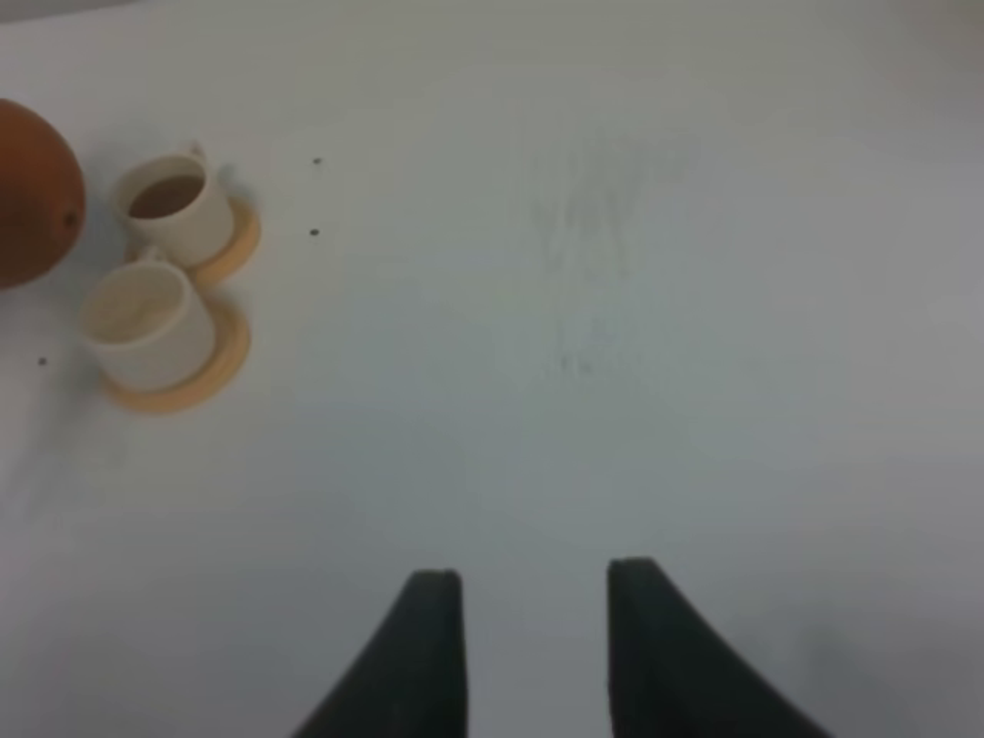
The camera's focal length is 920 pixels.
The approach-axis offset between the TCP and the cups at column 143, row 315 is 0.37 metres.
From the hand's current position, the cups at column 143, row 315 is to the left.
